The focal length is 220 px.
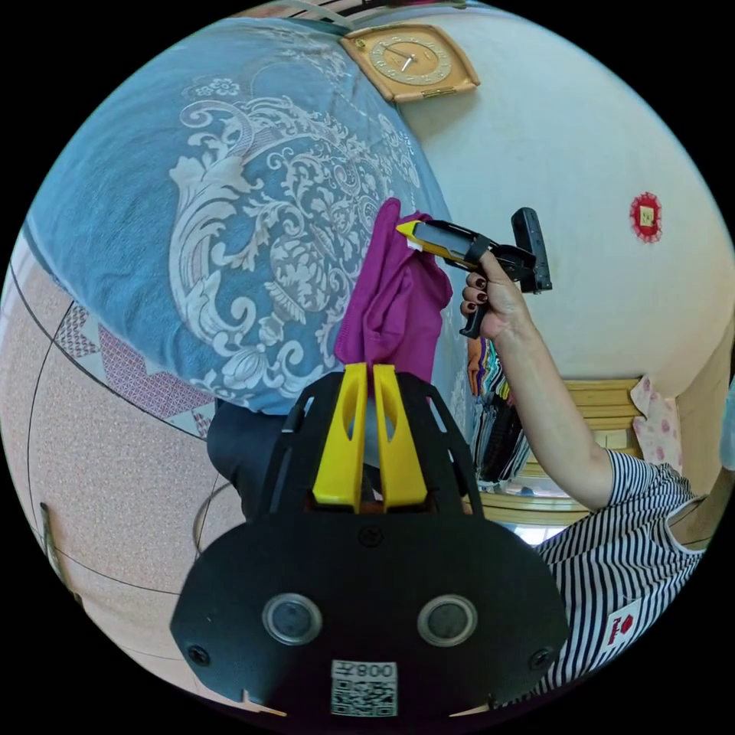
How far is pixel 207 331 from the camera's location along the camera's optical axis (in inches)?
5.83

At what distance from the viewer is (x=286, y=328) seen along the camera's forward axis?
0.673 ft

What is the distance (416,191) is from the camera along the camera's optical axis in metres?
0.60

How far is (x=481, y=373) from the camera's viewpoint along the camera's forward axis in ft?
4.10

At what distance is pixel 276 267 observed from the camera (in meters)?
0.19

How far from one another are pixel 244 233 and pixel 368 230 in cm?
26.3

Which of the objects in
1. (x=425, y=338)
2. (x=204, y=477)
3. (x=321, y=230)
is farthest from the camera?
(x=204, y=477)

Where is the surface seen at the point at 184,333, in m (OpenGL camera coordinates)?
(-0.152, 0.034, -0.136)

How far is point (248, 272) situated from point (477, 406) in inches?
72.93

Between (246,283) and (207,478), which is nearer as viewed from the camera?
(246,283)

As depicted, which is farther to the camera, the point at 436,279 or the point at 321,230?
the point at 436,279

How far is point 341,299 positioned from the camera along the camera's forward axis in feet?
0.94

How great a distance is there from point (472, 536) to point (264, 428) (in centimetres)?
29.1

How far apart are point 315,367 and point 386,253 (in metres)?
0.25

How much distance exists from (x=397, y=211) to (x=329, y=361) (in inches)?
14.40

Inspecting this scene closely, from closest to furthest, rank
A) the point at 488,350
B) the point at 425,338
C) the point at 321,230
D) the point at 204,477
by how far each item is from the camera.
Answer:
the point at 321,230, the point at 425,338, the point at 204,477, the point at 488,350

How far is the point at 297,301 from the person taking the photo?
21.8cm

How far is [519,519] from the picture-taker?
5.298 ft

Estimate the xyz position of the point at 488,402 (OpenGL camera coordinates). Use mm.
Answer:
(1035, -240, -1692)

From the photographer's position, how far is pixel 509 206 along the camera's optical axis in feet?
2.73

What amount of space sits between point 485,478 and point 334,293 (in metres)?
1.89

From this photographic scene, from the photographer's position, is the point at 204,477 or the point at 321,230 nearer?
the point at 321,230

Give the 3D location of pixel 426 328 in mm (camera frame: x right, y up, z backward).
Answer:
(150, 119, -544)
